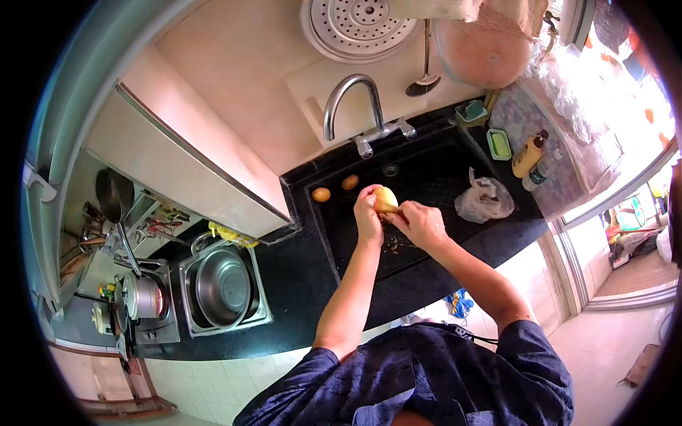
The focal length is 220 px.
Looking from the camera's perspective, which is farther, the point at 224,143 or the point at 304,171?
the point at 304,171

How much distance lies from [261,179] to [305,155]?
19.2 centimetres

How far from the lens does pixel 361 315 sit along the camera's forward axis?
1.336 ft

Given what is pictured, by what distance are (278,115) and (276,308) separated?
609mm

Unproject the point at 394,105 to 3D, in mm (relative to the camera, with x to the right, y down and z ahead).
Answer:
(117, -312, 573)

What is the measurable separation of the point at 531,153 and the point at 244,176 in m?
0.862

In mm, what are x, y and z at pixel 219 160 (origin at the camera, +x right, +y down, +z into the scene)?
(-275, -108, 376)

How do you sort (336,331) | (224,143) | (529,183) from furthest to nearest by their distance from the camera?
1. (529,183)
2. (224,143)
3. (336,331)

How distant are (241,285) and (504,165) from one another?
46.67 inches

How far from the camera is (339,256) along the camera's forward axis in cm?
76.5

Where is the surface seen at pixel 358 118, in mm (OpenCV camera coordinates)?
(12, -264, 572)

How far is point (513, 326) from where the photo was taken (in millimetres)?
253

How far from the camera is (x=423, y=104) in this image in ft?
1.990

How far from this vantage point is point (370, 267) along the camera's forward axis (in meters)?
0.435

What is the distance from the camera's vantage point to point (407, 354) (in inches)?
12.21

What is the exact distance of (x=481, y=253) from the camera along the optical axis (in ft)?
1.943

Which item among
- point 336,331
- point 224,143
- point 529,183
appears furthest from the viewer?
point 529,183

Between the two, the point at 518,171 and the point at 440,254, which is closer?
the point at 440,254

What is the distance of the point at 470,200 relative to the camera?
645 millimetres

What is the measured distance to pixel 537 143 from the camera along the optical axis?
0.493 metres

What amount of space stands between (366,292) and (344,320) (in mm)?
74

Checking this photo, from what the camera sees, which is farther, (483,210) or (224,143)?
(483,210)

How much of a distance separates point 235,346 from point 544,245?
73.12 inches
